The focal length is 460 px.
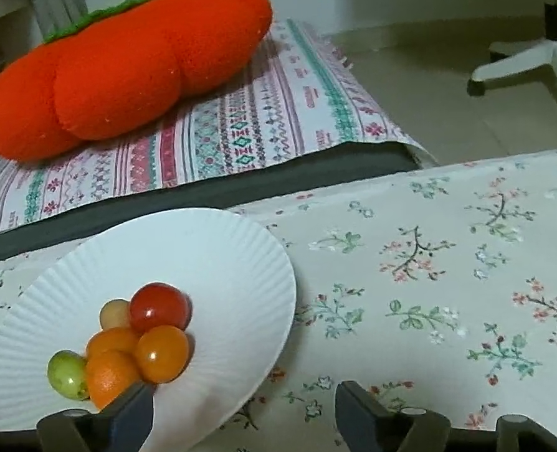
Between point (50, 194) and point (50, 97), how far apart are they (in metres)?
0.10

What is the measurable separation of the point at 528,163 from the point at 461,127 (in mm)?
822

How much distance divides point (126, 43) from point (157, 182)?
0.444 ft

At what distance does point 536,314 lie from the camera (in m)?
0.25

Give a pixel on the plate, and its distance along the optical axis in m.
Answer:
[224, 258], 0.305 m

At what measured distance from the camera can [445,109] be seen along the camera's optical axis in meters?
1.23

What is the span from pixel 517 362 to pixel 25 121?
17.77 inches

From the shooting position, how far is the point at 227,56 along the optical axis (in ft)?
1.39

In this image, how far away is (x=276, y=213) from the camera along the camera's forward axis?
38.8 cm

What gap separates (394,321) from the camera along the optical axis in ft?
0.89

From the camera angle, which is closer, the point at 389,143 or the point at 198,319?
the point at 198,319

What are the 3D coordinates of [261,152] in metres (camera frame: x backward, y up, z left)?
(-0.404, 0.064, 0.015)

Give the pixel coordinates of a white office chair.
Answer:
(552, 51)

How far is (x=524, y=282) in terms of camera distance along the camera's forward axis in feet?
0.89

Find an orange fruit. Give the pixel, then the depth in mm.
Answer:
[109, 375], 226 mm

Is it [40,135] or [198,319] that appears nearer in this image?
[198,319]

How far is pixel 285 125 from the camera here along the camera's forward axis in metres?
0.41

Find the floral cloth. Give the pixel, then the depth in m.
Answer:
(529, 297), 0.261 m

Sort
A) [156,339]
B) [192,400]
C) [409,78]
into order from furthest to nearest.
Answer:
[409,78], [156,339], [192,400]

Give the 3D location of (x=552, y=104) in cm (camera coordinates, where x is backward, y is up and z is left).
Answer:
(-113.9, 36.8, -78.8)

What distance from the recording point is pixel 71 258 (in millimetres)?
331
